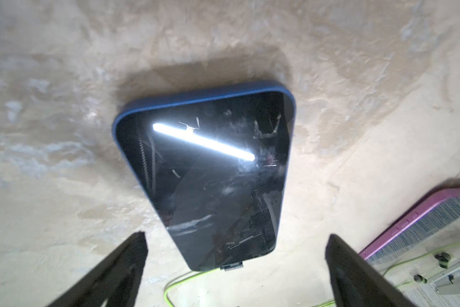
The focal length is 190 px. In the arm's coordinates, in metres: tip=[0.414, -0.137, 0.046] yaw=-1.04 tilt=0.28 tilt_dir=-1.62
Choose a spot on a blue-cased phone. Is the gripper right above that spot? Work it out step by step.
Blue-cased phone: pixel (205, 177)
Going straight down, the gripper lands at: (231, 209)
Gap right in the picture ≈ -0.012 m
Gap up in the picture ≈ 0.028 m
Picture right, in the arm's axes = (cos(yaw), sin(yaw)) = (cos(-1.04), sin(-1.04)) = (0.506, -0.862)
Picture up, in the arm's axes = (-sin(yaw), cos(yaw)) = (0.862, 0.506)
Move = gap right * picture right + gap up * picture up = -0.012 * (0.506, -0.862) + 0.028 * (0.862, 0.506) = (0.018, 0.025) m
Goal = tip + move = (0.414, -0.137) + (0.018, 0.025) = (0.432, -0.112) m
Distance to move = sqrt(0.018^2 + 0.025^2) = 0.031 m
Lined up (within 0.02 m)? 0.031 >= 0.02, so no
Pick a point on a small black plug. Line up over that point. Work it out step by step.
Small black plug: pixel (233, 266)
Going straight down, the gripper lands at: (231, 209)
Gap right in the picture ≈ -0.001 m
Gap up in the picture ≈ -0.081 m
Picture right, in the arm's axes = (cos(yaw), sin(yaw)) = (cos(-1.04), sin(-1.04)) = (0.506, -0.862)
Picture up, in the arm's axes = (-sin(yaw), cos(yaw)) = (0.862, 0.506)
Move = gap right * picture right + gap up * picture up = -0.001 * (0.506, -0.862) + (-0.081) * (0.862, 0.506) = (-0.070, -0.040) m
Goal = tip + move = (0.414, -0.137) + (-0.070, -0.040) = (0.344, -0.177) m
Distance to move = sqrt((-0.070)^2 + (-0.040)^2) = 0.081 m
Already lined up (within 0.02 m)? 0.081 >= 0.02, so no
